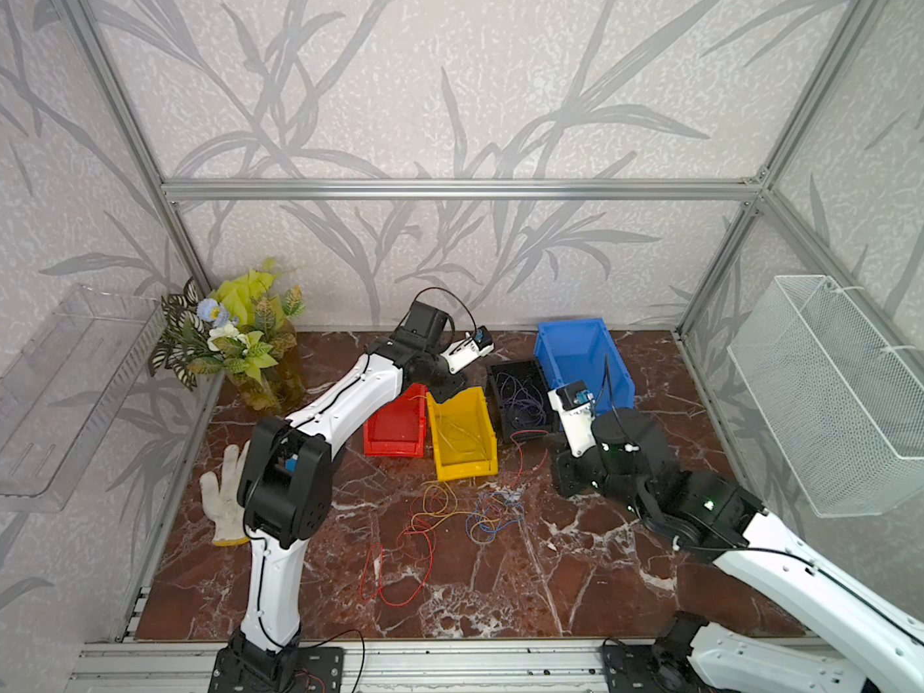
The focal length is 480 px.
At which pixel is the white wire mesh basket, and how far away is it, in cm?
(854, 439), 63.2 cm
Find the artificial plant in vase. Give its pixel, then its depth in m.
(242, 330), 0.902 m
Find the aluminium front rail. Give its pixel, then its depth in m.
(135, 673), 0.768 m
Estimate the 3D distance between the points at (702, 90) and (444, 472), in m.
0.831
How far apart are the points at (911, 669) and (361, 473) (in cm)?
79.4
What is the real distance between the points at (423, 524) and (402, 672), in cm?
23.5
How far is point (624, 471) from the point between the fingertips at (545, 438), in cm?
20.6
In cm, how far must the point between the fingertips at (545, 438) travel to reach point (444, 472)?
27.4
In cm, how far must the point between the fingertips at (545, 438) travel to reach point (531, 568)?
28.1
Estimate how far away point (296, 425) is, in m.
0.549
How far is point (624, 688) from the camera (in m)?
0.734
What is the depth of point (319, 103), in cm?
86.3
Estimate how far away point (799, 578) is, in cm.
44.0
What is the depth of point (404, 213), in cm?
103.0
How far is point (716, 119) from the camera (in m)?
0.887
